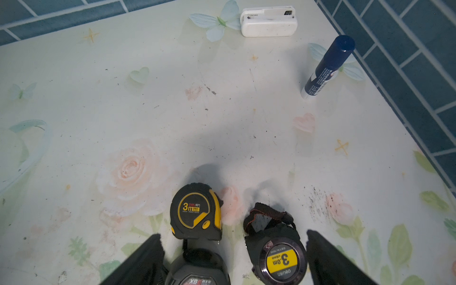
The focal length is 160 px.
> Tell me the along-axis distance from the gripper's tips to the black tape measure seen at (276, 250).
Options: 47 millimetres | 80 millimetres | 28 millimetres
47 millimetres
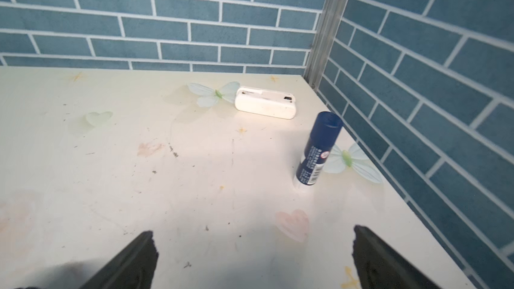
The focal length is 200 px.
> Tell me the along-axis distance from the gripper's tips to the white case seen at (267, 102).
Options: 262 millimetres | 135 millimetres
262 millimetres
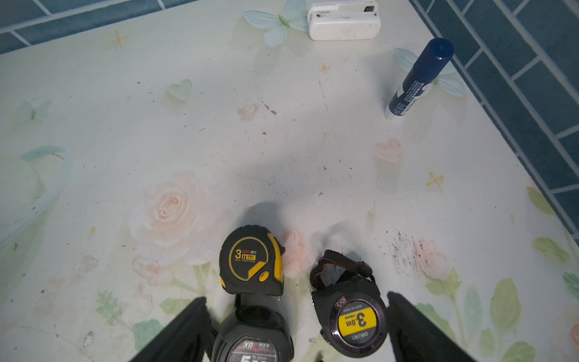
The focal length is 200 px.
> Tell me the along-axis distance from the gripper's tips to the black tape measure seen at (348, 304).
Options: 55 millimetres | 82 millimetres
55 millimetres
